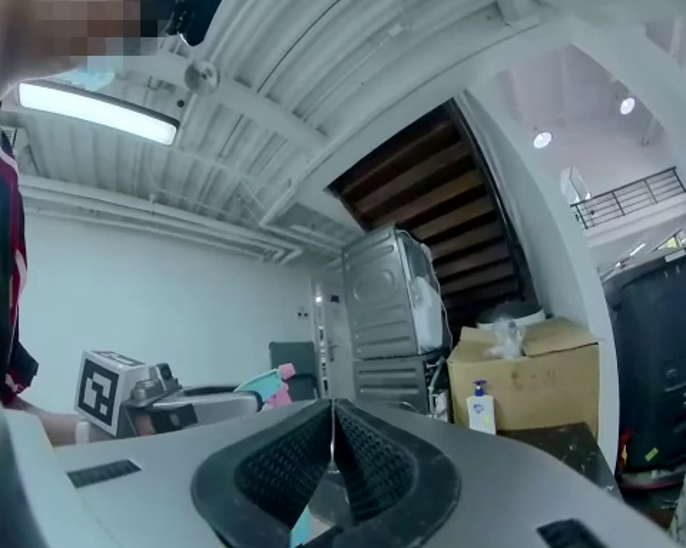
1. From where the camera sits, does the point at [361, 196] lie nearer than the point at [504, 139]?
a: Yes
b: No
b
2. Which is nearer to the camera, would you say: the point at [282, 106] or the point at [463, 302]?
a: the point at [463, 302]
b: the point at [282, 106]
b
3. What depth does the camera see the point at [168, 178] at?
a: 1.18 metres
b: 1.66 metres
b
4. Estimate depth: the point at [440, 243].
a: 1.53 metres
b: 2.17 metres
c: 3.06 metres
b
